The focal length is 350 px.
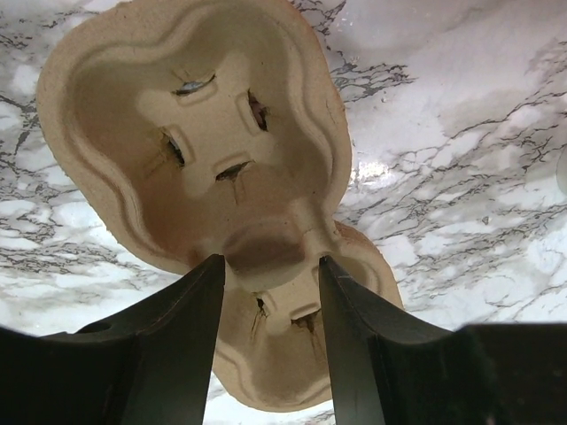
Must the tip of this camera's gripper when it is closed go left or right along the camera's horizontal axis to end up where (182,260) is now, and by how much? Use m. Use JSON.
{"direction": "left", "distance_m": 0.040}

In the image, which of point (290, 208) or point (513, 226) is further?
point (513, 226)

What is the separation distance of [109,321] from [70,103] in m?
0.087

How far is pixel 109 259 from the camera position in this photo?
217mm

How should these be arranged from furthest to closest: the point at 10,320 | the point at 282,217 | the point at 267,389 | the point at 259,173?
1. the point at 10,320
2. the point at 267,389
3. the point at 259,173
4. the point at 282,217

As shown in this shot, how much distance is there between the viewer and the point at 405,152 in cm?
21.6

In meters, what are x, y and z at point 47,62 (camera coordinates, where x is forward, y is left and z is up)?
(0.113, 0.079, 0.051)

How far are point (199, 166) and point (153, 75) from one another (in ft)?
0.165

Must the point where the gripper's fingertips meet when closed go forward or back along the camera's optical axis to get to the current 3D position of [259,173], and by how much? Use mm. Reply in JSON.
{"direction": "forward", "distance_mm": 22}

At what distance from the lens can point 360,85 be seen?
195 millimetres

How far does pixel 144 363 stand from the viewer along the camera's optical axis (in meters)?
0.063

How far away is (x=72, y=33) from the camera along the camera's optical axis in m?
0.112

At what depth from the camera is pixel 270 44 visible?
0.422 ft

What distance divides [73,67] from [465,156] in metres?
0.216

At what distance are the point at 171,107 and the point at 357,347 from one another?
0.456 feet

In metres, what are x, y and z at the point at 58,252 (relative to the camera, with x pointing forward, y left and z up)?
(0.210, 0.139, -0.022)

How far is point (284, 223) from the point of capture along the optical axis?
150 millimetres

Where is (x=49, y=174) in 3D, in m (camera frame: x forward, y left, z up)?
(0.190, 0.131, 0.023)

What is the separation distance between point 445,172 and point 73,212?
0.231 metres

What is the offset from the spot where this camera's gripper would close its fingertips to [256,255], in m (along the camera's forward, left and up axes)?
(0.004, 0.007, 0.002)

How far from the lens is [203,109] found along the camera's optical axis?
0.542ft

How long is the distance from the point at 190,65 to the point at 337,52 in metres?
0.086

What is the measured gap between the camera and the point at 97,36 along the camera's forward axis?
113mm

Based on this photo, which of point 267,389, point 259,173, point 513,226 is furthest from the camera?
point 513,226

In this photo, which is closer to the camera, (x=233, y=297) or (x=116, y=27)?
(x=116, y=27)

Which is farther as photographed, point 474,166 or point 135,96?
point 474,166

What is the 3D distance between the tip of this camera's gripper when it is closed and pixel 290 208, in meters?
0.024
